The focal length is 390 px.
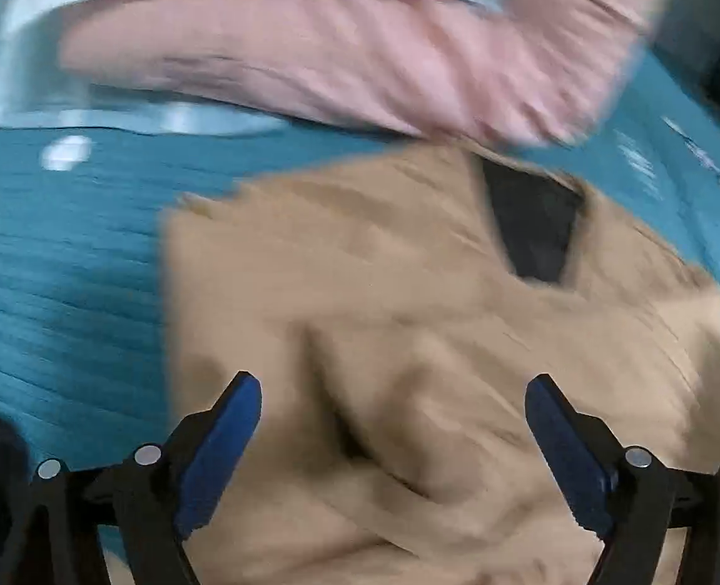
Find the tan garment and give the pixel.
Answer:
(425, 372)

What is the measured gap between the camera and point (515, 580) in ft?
0.49

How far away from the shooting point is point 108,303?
0.646 feet

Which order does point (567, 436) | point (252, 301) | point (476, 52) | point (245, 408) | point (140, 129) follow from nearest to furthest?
point (567, 436) < point (245, 408) < point (252, 301) < point (476, 52) < point (140, 129)

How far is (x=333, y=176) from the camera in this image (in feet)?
0.74

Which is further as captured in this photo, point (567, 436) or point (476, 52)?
point (476, 52)

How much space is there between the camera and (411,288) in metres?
0.21

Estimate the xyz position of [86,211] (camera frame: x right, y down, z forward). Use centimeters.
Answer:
(-19.1, -5.3, 21.2)

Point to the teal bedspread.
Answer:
(30,272)

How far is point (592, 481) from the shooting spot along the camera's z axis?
65 mm

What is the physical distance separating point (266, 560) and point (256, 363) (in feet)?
0.30

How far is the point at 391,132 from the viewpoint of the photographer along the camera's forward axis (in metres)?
0.27

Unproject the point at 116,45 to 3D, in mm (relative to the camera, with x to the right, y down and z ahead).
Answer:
(-171, -162, 179)

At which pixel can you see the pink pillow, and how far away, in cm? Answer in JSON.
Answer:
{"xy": [331, 40], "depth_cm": 20.4}

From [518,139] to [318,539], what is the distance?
28.6cm

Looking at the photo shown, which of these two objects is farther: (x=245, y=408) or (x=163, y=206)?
(x=163, y=206)

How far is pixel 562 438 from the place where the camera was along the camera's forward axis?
0.08 metres

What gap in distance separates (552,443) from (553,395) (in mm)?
13

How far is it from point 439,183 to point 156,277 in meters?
0.19

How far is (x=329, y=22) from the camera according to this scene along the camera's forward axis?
196 millimetres
